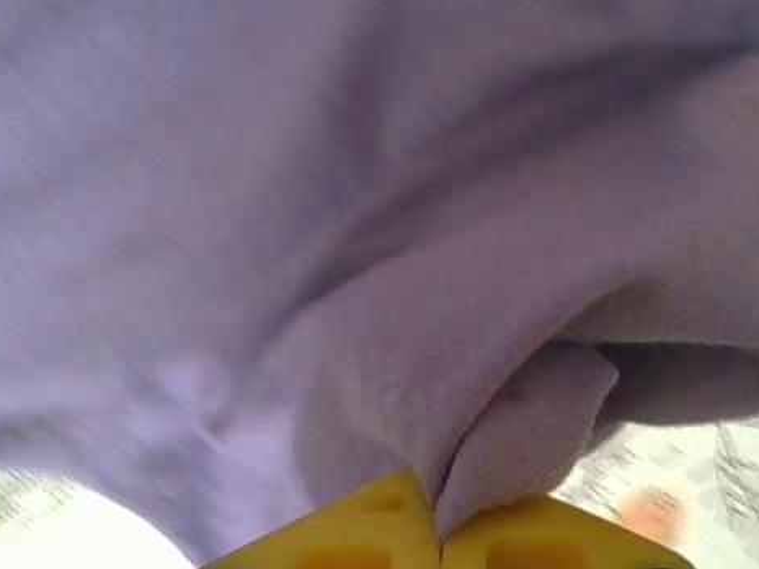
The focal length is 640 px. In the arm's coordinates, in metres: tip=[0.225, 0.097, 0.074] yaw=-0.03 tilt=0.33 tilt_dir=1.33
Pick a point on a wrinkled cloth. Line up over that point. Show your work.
Wrinkled cloth: pixel (319, 180)
Going straight down, the gripper lands at: (416, 376)
Error right in the image ~ -0.021 m
Error up in the image ~ 0.047 m
Image right, in the arm's axes = (cos(yaw), sin(yaw)) = (cos(-0.03), sin(-0.03)) = (1.000, -0.030)
Image up, in the arm's axes = (-sin(yaw), cos(yaw)) = (0.030, 1.000)
Move = error right * image right + error up * image up = -0.021 * (1.000, -0.030) + 0.047 * (0.030, 1.000) = (-0.020, 0.048) m
Target = tip + move = (0.225, 0.097) + (-0.020, 0.048) = (0.205, 0.145) m
Distance to move = sqrt((-0.020)**2 + 0.048**2) = 0.052 m
Lined up before moving (within 0.02 m)? 0.052 >= 0.02, so no
